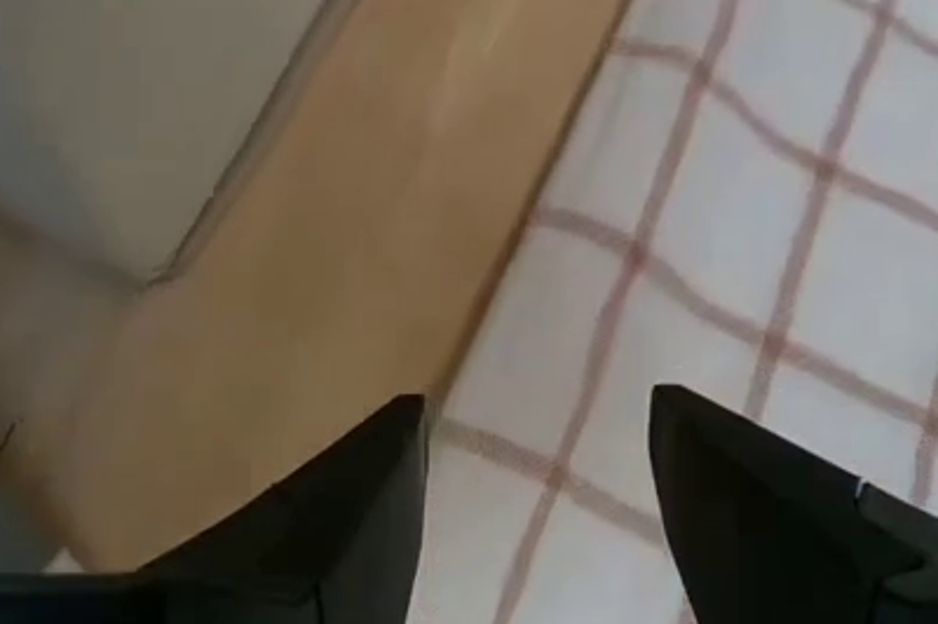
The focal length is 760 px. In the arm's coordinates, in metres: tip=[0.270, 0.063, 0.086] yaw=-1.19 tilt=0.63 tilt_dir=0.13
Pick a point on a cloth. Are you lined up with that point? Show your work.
Cloth: pixel (880, 226)
Where the gripper would land if it went straight down: (459, 455)
Gap right in the image ≈ 0.135 m
Gap up in the image ≈ 0.072 m
Image right, in the arm's axes = (cos(yaw), sin(yaw)) = (cos(-1.19), sin(-1.19)) = (0.372, -0.928)
Image up, in the arm's axes = (-sin(yaw), cos(yaw)) = (0.928, 0.372)
Move = gap right * image right + gap up * image up = 0.135 * (0.372, -0.928) + 0.072 * (0.928, 0.372) = (0.117, -0.098) m
Target = tip + move = (0.270, 0.063) + (0.117, -0.098) = (0.387, -0.035) m
Length of the move = sqrt(0.117^2 + (-0.098)^2) = 0.153 m
Lined up (within 0.02 m)? 0.153 >= 0.02, so no
